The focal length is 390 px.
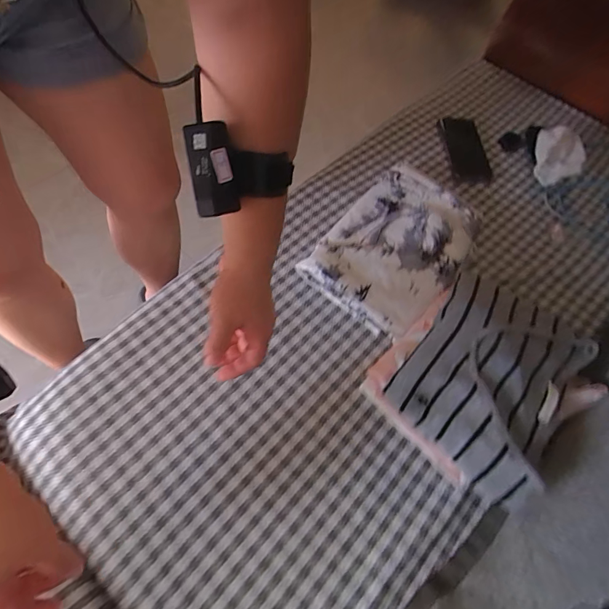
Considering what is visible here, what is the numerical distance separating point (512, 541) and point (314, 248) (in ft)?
1.444

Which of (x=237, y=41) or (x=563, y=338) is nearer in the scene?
(x=237, y=41)

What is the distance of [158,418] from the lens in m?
0.472

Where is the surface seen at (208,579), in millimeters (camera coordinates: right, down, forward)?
(-100, 286, 401)

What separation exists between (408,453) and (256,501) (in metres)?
0.191

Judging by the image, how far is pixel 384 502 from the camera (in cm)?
44.8

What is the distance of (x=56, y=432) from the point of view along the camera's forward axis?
1.489ft

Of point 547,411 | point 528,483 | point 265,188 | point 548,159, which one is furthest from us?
point 548,159

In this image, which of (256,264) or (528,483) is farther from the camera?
(528,483)

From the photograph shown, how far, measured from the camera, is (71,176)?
1.198m

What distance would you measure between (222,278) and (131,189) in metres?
0.286

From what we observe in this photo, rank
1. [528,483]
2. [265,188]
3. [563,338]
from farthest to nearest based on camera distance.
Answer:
1. [563,338]
2. [528,483]
3. [265,188]

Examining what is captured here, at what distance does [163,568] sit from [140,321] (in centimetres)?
29.5

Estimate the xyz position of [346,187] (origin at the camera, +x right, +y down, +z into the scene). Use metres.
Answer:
(0.075, -0.212, 0.696)

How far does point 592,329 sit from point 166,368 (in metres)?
0.611

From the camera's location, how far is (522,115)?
0.838 m

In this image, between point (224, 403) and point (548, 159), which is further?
point (548, 159)

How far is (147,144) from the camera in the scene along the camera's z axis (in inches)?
21.04

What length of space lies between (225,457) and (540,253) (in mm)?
586

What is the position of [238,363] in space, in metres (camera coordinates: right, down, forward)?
(-0.070, 0.063, 0.409)

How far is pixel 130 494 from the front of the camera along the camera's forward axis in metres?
0.430

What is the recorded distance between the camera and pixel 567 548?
0.360 m

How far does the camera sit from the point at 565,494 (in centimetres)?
40.6
